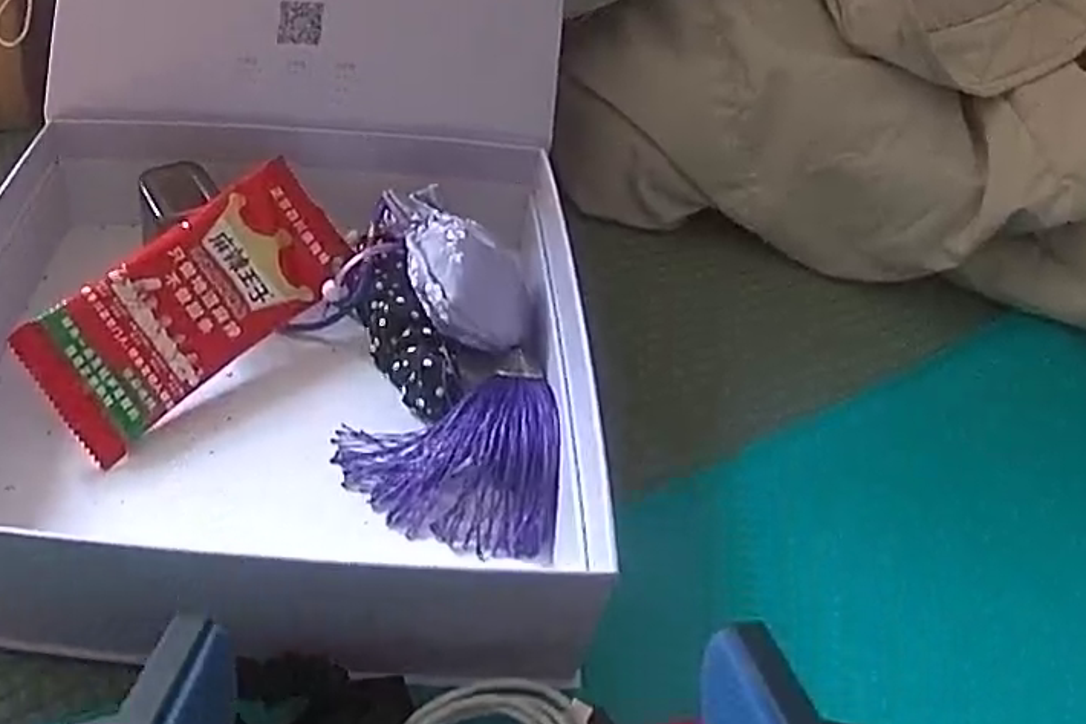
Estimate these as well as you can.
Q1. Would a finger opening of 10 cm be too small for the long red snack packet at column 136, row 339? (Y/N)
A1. N.

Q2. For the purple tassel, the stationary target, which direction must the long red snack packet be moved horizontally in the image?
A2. right

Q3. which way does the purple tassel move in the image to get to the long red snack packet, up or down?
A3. up

